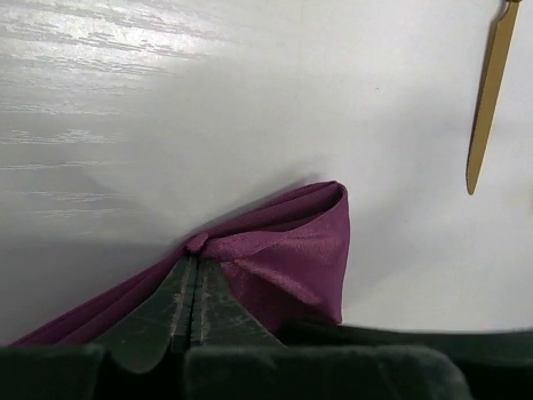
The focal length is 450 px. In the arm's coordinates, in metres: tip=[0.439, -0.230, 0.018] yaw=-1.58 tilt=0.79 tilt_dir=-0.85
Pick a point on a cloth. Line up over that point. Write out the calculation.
Cloth: pixel (283, 252)
Spot straight below the gripper: (189, 260)
Offset right in the picture ≈ 0.033 m
Offset up in the picture ≈ -0.003 m
Picture right, in the arm's axes = (cos(yaw), sin(yaw)) = (cos(-1.58), sin(-1.58)) = (-0.009, -1.000)
Picture up, in the arm's axes = (-sin(yaw), cos(yaw)) = (1.000, -0.009)
Move = offset right * picture right + offset up * picture up = 0.033 * (-0.009, -1.000) + (-0.003) * (1.000, -0.009) = (-0.003, -0.033) m
Target = tip + move = (0.439, -0.230) + (-0.003, -0.033) = (0.436, -0.263) m
Distance to move = sqrt((-0.003)^2 + (-0.033)^2) = 0.033 m
Already lined up (within 0.02 m)? 0.033 >= 0.02, so no
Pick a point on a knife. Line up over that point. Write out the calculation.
Knife: pixel (485, 102)
Spot straight below the gripper: (189, 260)
Offset right in the picture ≈ 0.194 m
Offset up in the picture ≈ 0.036 m
Picture right, in the arm's axes = (cos(yaw), sin(yaw)) = (cos(-1.58), sin(-1.58)) = (-0.009, -1.000)
Picture up, in the arm's axes = (-sin(yaw), cos(yaw)) = (1.000, -0.009)
Move = offset right * picture right + offset up * picture up = 0.194 * (-0.009, -1.000) + 0.036 * (1.000, -0.009) = (0.034, -0.194) m
Target = tip + move = (0.439, -0.230) + (0.034, -0.194) = (0.473, -0.424) m
Distance to move = sqrt(0.034^2 + (-0.194)^2) = 0.197 m
Already lined up (within 0.02 m)? 0.197 >= 0.02, so no
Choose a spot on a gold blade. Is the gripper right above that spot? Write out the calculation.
Gold blade: pixel (501, 34)
Spot straight below the gripper: (189, 260)
Offset right in the picture ≈ 0.188 m
Offset up in the picture ≈ 0.070 m
Picture right, in the arm's axes = (cos(yaw), sin(yaw)) = (cos(-1.58), sin(-1.58)) = (-0.009, -1.000)
Picture up, in the arm's axes = (-sin(yaw), cos(yaw)) = (1.000, -0.009)
Move = offset right * picture right + offset up * picture up = 0.188 * (-0.009, -1.000) + 0.070 * (1.000, -0.009) = (0.068, -0.189) m
Target = tip + move = (0.439, -0.230) + (0.068, -0.189) = (0.507, -0.419) m
Distance to move = sqrt(0.068^2 + (-0.189)^2) = 0.201 m
Lined up (within 0.02 m)? 0.201 >= 0.02, so no
